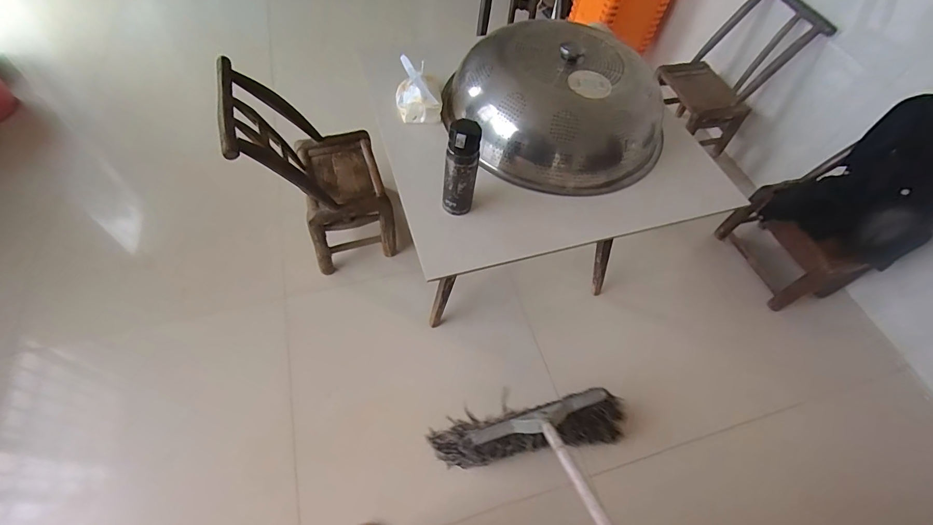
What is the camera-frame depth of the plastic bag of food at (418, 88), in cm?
102.9
